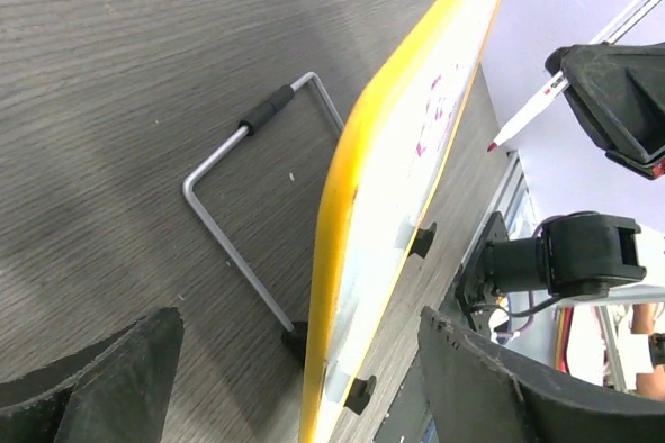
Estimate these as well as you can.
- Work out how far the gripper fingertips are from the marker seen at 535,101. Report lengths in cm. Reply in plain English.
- From the end effector fingertips to the marker seen at 535,101 it is 21.5 centimetres.
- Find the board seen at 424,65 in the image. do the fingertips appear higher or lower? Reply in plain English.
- The fingertips are lower in the image.
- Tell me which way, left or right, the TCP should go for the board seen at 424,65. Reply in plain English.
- With respect to the fingers, the board seen at 424,65 is located on the right.
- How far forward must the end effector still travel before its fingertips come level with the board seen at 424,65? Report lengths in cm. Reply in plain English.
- Only counting the approach direction, the board seen at 424,65 is forward of the fingertip plane by 0.8 centimetres.
